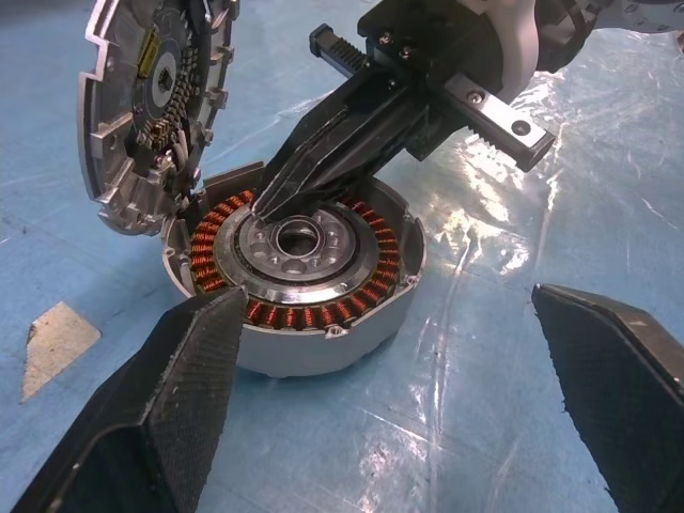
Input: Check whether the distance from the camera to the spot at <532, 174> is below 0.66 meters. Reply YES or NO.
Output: YES.
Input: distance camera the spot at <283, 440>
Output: 0.136 meters.
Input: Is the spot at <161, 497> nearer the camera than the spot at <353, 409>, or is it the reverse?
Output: The spot at <161, 497>.
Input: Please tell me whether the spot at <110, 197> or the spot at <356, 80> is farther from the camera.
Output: The spot at <356, 80>.
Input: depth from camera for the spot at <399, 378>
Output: 0.156 meters.
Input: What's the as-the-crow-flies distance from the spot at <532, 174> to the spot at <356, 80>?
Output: 0.159 meters.
